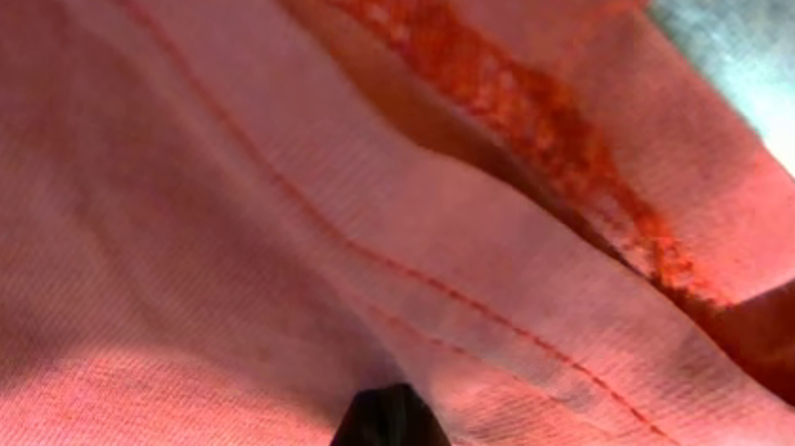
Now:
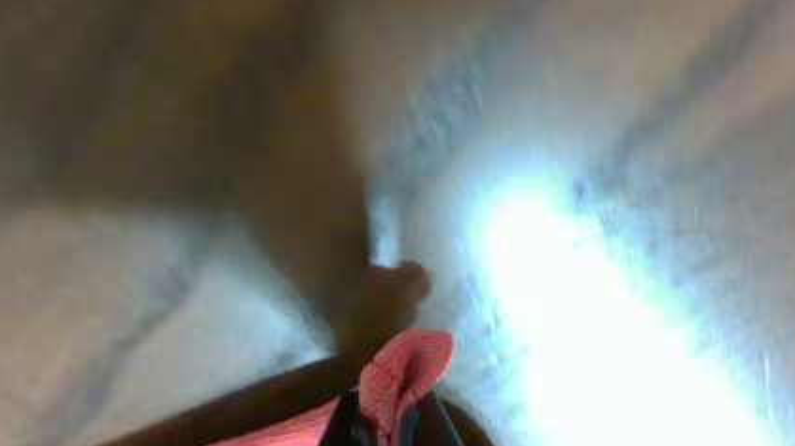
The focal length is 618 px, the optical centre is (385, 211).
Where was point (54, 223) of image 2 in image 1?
out of view
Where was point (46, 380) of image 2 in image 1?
out of view
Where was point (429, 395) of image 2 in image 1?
on the gripper
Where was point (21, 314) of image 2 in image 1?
out of view
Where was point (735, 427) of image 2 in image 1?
out of view
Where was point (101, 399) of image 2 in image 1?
out of view
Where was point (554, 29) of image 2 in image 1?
out of view
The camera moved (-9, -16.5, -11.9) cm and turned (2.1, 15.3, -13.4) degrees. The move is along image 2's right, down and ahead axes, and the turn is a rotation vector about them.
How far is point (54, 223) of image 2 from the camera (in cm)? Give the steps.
Same point in image 1: out of view, so can't triangulate
Depth by eye ≈ 8.2 cm
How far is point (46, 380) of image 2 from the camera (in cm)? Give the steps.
Same point in image 1: out of view, so can't triangulate
Depth by eye ≈ 9.6 cm
